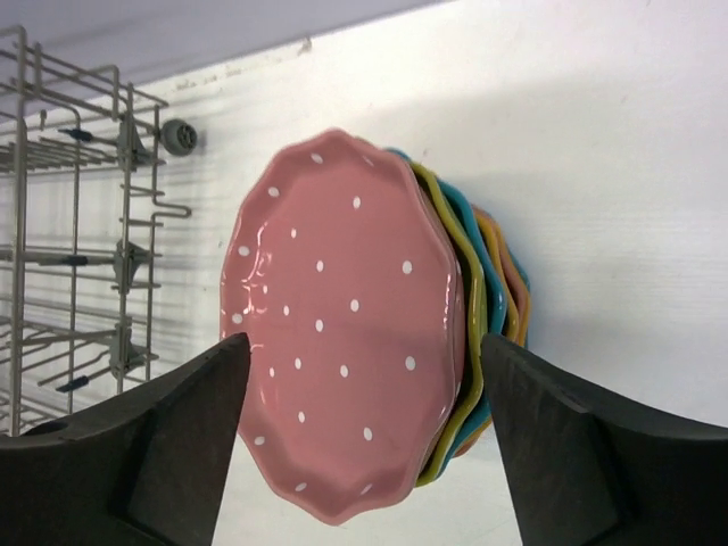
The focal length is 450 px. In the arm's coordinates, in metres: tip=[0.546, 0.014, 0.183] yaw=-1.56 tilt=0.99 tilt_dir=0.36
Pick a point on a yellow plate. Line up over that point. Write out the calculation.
Yellow plate: pixel (471, 389)
Spot straight below the gripper: (491, 322)
Error right in the picture ≈ 0.018 m, after correcting for the viewing angle (in raw pixels, the point is left of the landing spot)
Error up in the picture ≈ -0.024 m
Picture right, in the arm's axes = (cos(yaw), sin(yaw)) = (cos(-1.56), sin(-1.56)) = (0.011, -1.000)
Picture up, in the arm's axes = (-sin(yaw), cos(yaw)) = (1.000, 0.011)
Move = error right × picture right + error up × picture up = 0.018 × (0.011, -1.000) + (-0.024) × (1.000, 0.011) = (-0.024, -0.018) m
New position = tip + move = (0.546, 0.014) + (-0.024, -0.018) = (0.522, -0.004) m
Length of the move = √((-0.024)² + (-0.018)²) = 0.030 m
Lined up already (within 0.02 m)? 0.030 ≥ 0.02, so no
